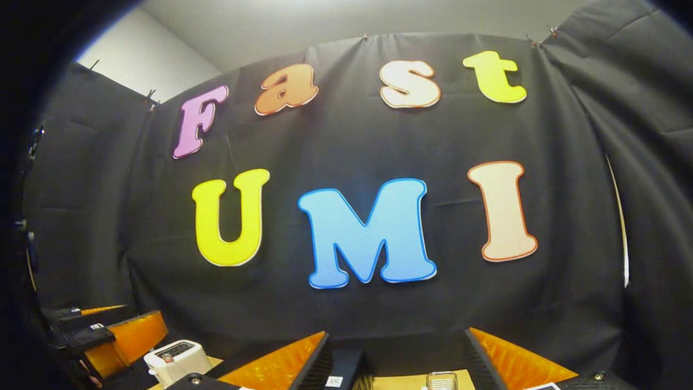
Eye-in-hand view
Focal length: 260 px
Q1. Given the spot at pixel [417, 344] and the spot at pixel [199, 185], return the one farther from the camera.
A1. the spot at pixel [199, 185]

Q2. Quick check: how far is the spot at pixel [477, 78] from the spot at pixel [199, 185]?
A2. 102.3 centimetres

Q3. Guess how far the spot at pixel [550, 254] is from the lens.
A3. 51.9 centimetres

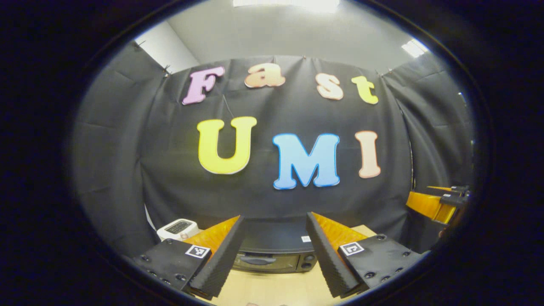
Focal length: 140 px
Q4. Quick check: how far is the spot at pixel [307, 168] from the spot at pixel [164, 166]?
A4. 89.1 centimetres

Q5. Guess how far the spot at pixel [208, 91] is from the lens.
A5. 75.4 centimetres

